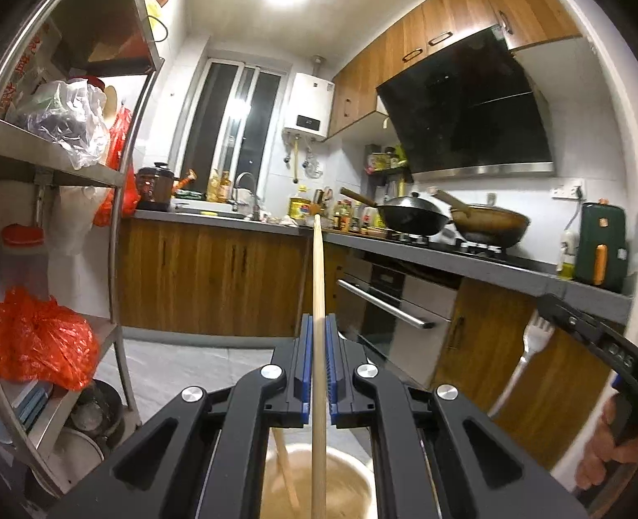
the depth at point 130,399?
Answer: 59.3 centimeters
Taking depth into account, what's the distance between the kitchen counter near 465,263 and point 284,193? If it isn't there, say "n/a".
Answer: 166.0 centimeters
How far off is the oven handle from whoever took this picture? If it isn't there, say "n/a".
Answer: 73.6 centimeters
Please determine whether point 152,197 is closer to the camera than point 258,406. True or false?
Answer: False
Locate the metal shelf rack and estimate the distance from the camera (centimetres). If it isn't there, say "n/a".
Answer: 113,242, 53.3 centimeters
